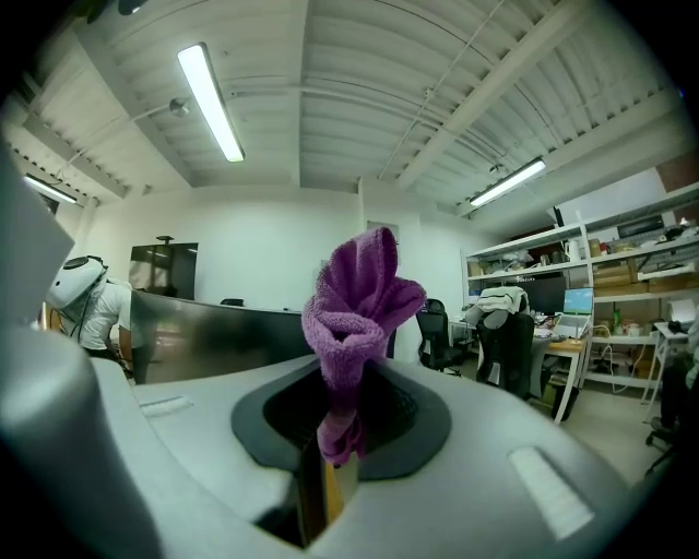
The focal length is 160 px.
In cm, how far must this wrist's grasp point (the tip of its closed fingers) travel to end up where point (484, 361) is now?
149.1

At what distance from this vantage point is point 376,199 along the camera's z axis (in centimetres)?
206.5

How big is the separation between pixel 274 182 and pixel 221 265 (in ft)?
4.262

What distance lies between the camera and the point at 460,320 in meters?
2.032

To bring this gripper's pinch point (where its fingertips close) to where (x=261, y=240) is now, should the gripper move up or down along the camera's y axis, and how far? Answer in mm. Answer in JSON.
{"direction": "up", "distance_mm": 481}

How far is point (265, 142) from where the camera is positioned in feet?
4.612

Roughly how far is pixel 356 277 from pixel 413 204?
2521 millimetres

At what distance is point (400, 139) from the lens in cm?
144.2

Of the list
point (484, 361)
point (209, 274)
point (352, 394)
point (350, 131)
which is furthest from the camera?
point (209, 274)

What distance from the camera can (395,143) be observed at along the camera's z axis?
59.42 inches

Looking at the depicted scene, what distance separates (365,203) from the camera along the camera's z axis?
2.022 m

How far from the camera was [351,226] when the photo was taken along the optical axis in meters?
2.159

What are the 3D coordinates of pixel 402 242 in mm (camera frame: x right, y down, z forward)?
(696, -428, 2076)

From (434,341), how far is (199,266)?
2.887m

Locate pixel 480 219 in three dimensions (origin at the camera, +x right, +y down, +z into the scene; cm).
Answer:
(248.0, -105.5, 255.3)

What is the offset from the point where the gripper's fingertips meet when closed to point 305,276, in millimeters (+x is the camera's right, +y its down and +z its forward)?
(-526, -37, 1838)

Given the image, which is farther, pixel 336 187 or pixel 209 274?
pixel 336 187

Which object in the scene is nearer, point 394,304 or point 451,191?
point 394,304

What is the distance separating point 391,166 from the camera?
1.904m

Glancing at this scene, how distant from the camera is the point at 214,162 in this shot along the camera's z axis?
150.6cm

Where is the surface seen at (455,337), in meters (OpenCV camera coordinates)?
(1.725, 1.013, 2.297)

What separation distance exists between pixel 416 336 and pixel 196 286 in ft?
9.623

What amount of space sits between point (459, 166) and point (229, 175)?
3164mm

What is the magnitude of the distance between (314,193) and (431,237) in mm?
1898

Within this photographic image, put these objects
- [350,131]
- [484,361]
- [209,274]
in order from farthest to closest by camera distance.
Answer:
[209,274] → [350,131] → [484,361]

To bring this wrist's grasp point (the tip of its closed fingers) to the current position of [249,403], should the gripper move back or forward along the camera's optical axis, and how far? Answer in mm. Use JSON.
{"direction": "back", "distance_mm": 50}

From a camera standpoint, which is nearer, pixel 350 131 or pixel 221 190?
pixel 350 131
